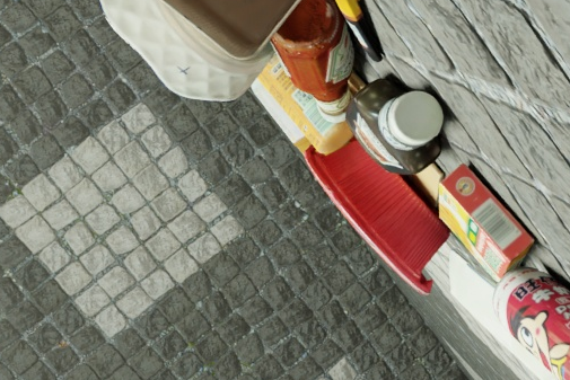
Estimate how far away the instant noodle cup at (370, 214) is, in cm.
105.9
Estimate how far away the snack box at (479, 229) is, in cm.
82.0
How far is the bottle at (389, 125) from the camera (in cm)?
79.1
